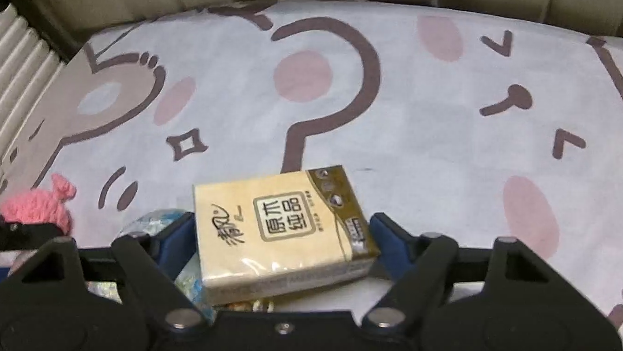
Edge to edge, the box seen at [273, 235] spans 6 centimetres.
